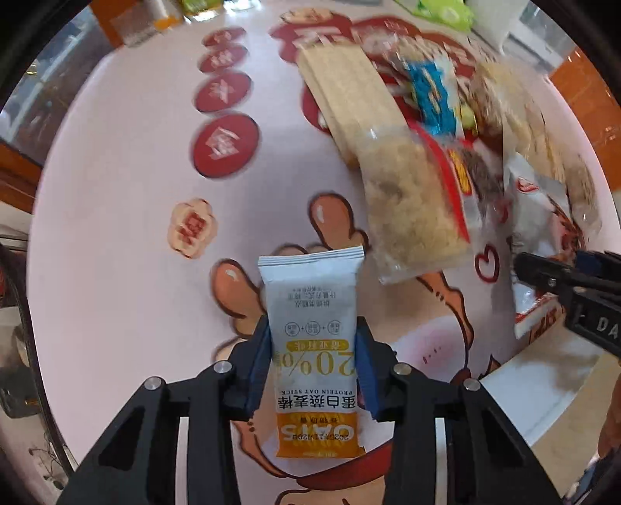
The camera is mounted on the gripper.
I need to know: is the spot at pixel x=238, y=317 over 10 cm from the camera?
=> yes
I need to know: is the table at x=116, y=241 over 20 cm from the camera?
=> no
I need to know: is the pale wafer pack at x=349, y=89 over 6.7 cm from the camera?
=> yes
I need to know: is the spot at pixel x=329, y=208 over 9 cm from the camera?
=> yes
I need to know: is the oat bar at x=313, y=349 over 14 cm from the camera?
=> no
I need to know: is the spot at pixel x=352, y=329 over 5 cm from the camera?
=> yes
